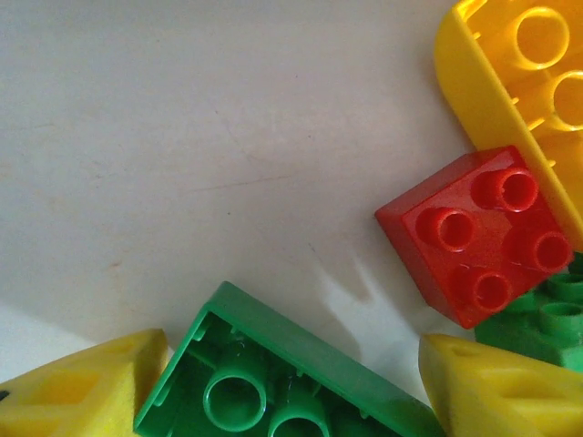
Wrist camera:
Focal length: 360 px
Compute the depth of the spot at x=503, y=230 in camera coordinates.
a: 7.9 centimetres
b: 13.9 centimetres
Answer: a: 7.9 centimetres
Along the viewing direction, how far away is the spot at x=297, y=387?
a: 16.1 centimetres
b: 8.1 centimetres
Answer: b: 8.1 centimetres
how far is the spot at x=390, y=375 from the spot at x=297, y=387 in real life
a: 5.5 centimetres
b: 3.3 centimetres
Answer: b: 3.3 centimetres
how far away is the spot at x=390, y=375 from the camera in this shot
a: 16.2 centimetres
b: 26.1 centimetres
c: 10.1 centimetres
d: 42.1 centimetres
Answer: c: 10.1 centimetres
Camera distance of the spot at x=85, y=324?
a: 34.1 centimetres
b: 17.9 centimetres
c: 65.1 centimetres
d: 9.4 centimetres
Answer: d: 9.4 centimetres
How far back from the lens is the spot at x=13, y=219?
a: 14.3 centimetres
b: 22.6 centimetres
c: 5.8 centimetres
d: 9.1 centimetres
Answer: d: 9.1 centimetres
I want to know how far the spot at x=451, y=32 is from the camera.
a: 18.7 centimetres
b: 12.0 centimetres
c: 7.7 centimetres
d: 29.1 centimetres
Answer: c: 7.7 centimetres
